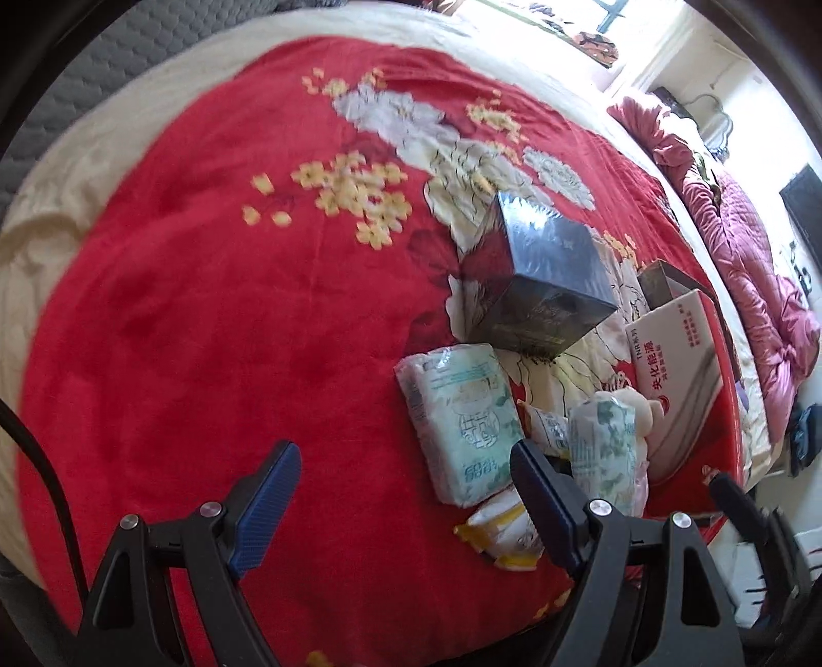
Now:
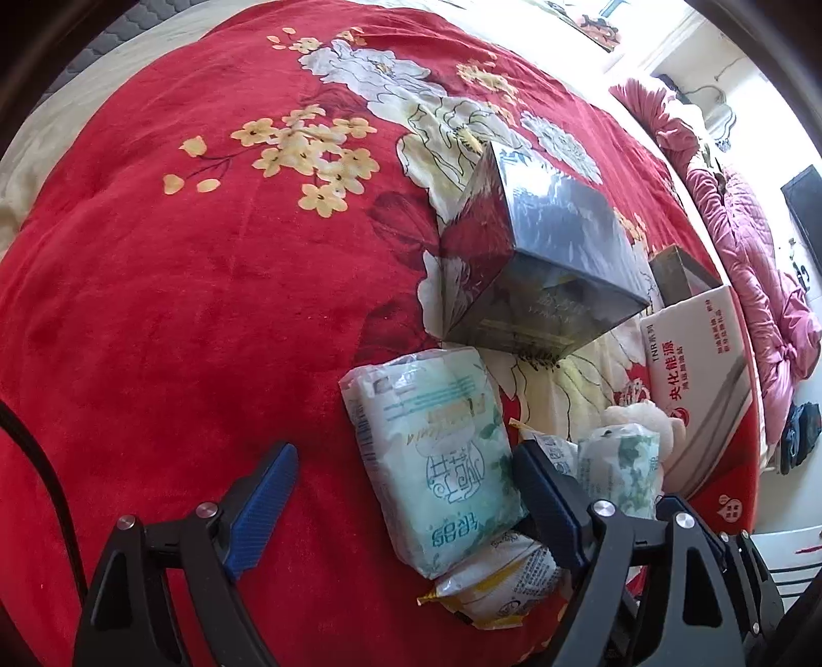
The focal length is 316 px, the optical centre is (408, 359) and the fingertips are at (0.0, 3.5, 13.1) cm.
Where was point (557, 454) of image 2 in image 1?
[553, 423]
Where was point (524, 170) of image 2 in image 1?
[521, 212]
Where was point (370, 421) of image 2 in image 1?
[421, 389]
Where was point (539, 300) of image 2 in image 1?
[537, 310]
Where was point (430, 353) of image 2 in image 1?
[458, 346]
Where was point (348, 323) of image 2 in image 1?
[399, 326]
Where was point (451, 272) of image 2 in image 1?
[470, 290]
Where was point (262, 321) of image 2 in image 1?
[337, 322]
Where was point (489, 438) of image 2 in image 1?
[502, 406]
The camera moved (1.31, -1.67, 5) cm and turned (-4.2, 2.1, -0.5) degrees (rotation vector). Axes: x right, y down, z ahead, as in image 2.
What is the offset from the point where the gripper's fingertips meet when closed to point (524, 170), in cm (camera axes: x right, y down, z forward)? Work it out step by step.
Match in image 1: (521, 212)
Lens distortion: too large to triangulate
Depth by eye ≈ 11.2 cm
Right of the camera ≈ 5.0 cm
Down from the camera ≈ -8.1 cm
Offset = (right, down, depth) − fingertips = (5.0, -8.1, 11.2) − (0.0, 3.5, 13.1) = (5.0, -11.6, -1.9) cm
Would the fingertips close on that exact spot? no
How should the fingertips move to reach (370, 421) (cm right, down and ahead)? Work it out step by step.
Match in image 1: (421, 389)
Lens distortion: small
Without the rotation = (421, 389) rotated by (4.2, -2.1, 0.5) degrees = (409, 366)
Shift in y = 366 − 421 = -55 px
Pixels from centre = 366 − 359 = 7 px
Depth = (focal length × move down − pixels from centre × move ahead) ÷ shift = (316 × (-1.67) − 7 × 5) ÷ (-55) = (-527.72 − 35) ÷ (-55) = -562.72 ÷ (-55) = 10.2 cm
Right of the camera = (x − centre x) × depth ÷ focal length = (370 − 408) × 10.2 ÷ 316 = -1.2 cm
Down from the camera = (y − centre y) × depth ÷ focal length = (421 − 359) × 10.2 ÷ 316 = 2.0 cm
Offset = (right, down, depth) − fingertips = (-1.2, 2.0, 10.2) − (0.0, 3.5, 13.1) = (-1.2, -1.5, -2.9) cm
Would the fingertips close on that exact spot? no
